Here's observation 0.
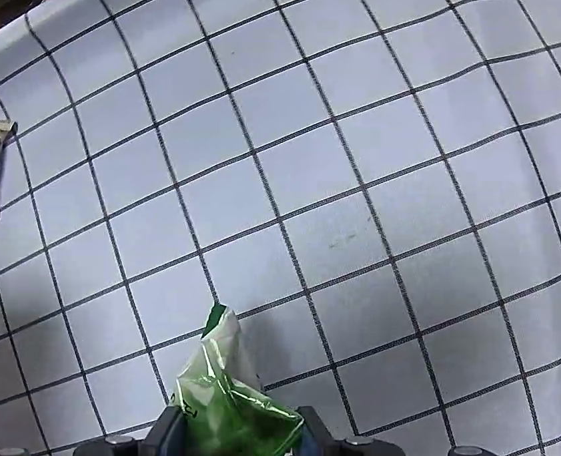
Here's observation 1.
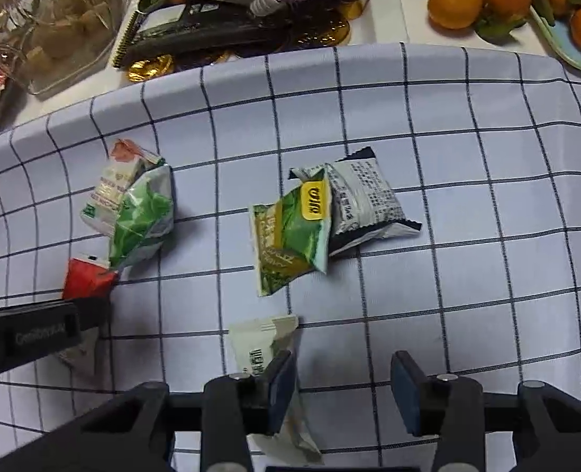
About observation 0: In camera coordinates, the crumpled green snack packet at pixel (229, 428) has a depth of 12.3 cm.
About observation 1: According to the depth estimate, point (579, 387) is 16.0 cm from the camera.
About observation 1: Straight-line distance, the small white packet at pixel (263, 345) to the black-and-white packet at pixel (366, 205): 8.6 cm.
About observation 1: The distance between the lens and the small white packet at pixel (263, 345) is 19.2 cm.
